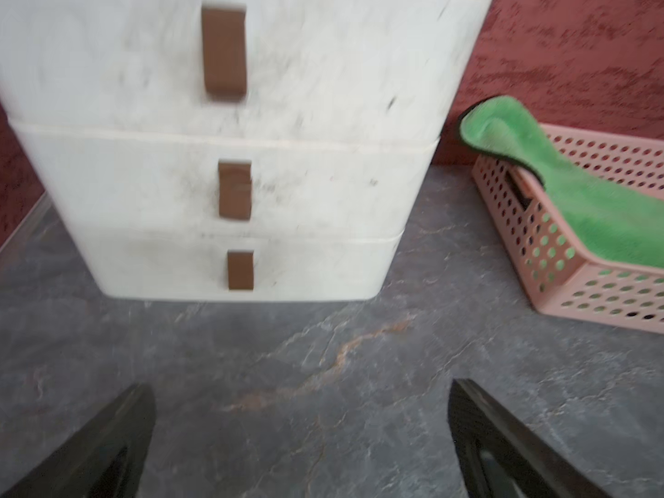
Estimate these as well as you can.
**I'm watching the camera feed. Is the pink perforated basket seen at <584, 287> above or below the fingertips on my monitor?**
above

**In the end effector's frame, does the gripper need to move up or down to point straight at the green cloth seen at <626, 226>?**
down

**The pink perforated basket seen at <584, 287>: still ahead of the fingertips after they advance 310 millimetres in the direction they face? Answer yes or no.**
no

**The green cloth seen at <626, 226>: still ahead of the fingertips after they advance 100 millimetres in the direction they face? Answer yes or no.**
yes

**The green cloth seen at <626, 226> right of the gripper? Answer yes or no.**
yes

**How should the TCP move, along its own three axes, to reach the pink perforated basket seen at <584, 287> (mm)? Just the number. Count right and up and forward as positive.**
(+245, -80, +150)

